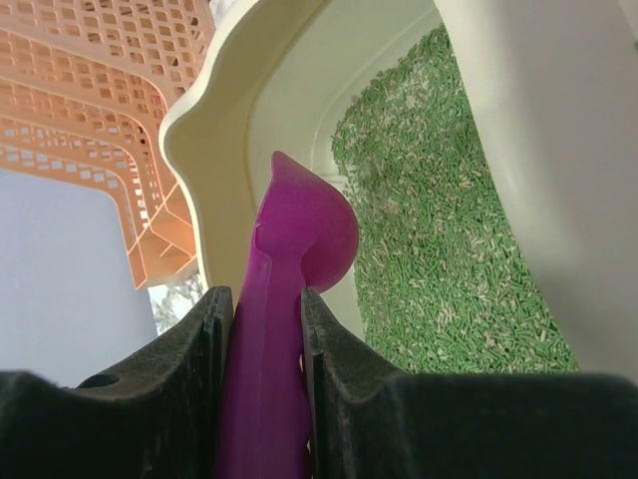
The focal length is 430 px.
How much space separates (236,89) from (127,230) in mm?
512

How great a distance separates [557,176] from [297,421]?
9.1cm

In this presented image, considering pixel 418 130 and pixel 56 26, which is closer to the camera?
pixel 418 130

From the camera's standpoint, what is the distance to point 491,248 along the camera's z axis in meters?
0.281

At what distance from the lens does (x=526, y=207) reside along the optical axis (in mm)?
118

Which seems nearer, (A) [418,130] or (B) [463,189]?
(B) [463,189]

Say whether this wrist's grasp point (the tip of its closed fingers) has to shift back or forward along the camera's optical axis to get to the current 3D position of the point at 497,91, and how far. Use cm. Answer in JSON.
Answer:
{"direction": "back", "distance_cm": 2.8}

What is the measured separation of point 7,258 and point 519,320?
990 millimetres

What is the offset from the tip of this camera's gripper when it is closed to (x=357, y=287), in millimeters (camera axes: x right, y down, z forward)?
(51, 23, 235)

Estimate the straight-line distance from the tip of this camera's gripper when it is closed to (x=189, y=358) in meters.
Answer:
0.065

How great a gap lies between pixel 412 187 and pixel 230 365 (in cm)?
24.0

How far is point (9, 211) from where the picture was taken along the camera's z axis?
0.894m

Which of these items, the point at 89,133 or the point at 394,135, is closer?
the point at 394,135

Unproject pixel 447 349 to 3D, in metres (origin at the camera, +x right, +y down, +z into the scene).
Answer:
(0.090, 0.078, 0.313)

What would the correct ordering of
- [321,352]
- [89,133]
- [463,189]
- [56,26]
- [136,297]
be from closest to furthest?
[321,352]
[463,189]
[56,26]
[89,133]
[136,297]

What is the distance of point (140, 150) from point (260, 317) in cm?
55.7

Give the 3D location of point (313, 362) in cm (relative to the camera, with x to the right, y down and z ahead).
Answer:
(-0.1, 2.5, 8.6)

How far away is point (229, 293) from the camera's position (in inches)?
5.31

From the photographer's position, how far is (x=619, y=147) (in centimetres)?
13.1

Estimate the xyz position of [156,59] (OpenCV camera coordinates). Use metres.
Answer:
(-0.186, -0.205, 0.478)

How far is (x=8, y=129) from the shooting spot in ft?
1.886

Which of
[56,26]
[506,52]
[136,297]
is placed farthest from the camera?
[136,297]

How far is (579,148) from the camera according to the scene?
4.86 inches

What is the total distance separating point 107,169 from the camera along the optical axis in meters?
0.651

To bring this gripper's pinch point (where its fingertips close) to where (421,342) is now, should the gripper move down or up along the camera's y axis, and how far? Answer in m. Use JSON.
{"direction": "down", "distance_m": 0.058}

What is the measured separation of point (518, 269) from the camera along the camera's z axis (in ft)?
0.879

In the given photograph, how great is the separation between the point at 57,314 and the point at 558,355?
959 mm
